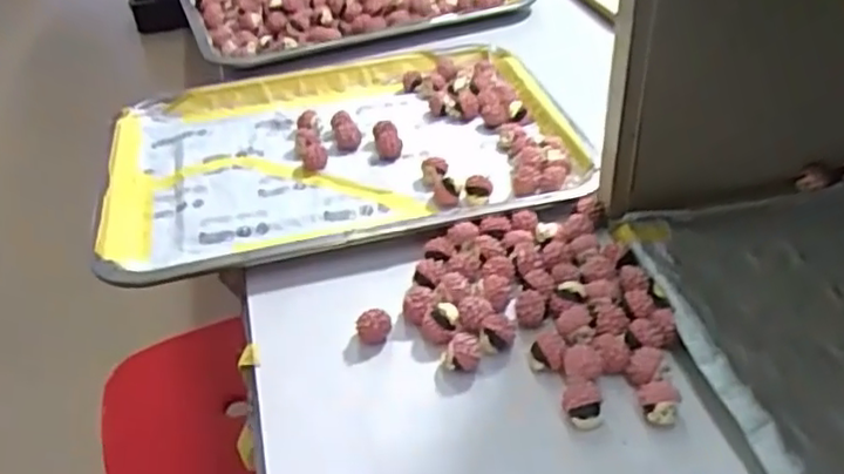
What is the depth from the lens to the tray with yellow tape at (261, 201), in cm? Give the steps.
Edges: (95, 218), (577, 126)
Actual span parallel to the image plane ≈ 39.1 cm
Span in pixels = sqrt((577 - 95)^2 + (218 - 126)^2) = 491 px
Focal length ≈ 750 px
Depth = focal length * actual span / span in pixels = 750 * 39.1 / 491 = 59.7 cm
